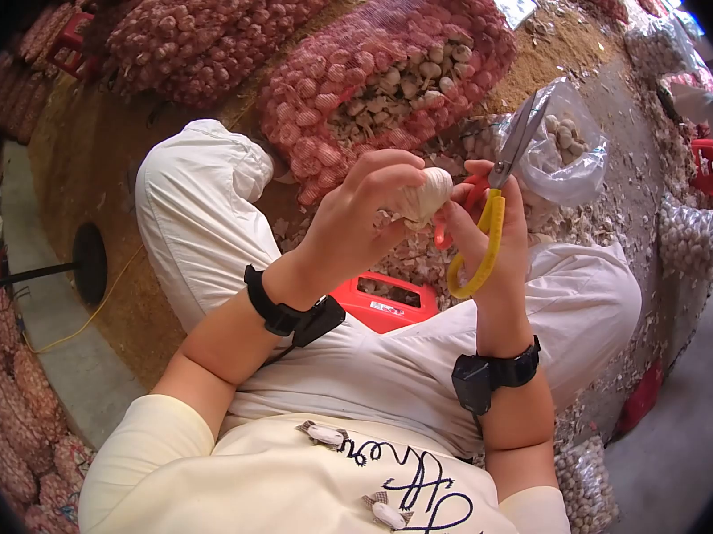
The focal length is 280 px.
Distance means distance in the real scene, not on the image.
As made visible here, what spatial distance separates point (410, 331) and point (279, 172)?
0.54 meters

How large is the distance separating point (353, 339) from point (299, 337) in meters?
0.08

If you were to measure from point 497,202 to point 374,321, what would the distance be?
0.928ft

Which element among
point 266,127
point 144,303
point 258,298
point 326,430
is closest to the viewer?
point 326,430

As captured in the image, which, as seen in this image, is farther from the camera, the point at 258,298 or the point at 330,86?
the point at 330,86

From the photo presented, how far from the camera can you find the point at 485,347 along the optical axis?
0.24 m

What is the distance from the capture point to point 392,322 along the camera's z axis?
0.43 meters

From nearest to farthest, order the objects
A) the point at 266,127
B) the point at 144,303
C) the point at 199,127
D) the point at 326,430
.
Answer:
the point at 326,430 → the point at 199,127 → the point at 266,127 → the point at 144,303

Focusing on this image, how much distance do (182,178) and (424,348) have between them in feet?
1.34

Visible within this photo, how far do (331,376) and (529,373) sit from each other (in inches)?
8.59

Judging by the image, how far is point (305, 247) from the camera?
0.25 m

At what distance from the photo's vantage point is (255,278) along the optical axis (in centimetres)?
27.8

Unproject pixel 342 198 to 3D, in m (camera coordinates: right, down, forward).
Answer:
(-0.011, -0.055, 0.214)

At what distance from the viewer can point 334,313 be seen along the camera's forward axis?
0.998 feet

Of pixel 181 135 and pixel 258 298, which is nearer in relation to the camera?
pixel 258 298

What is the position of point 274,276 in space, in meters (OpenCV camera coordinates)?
(-0.079, 0.009, 0.259)

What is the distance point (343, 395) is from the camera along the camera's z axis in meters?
0.28

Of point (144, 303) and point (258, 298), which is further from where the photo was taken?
point (144, 303)

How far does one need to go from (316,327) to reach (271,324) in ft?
0.19

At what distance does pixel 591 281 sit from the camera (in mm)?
271

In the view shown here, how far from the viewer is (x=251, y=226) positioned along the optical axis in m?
0.39

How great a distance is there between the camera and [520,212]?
20.5 centimetres

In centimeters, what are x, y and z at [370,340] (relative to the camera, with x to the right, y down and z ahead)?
(1.9, 10.0, 36.6)
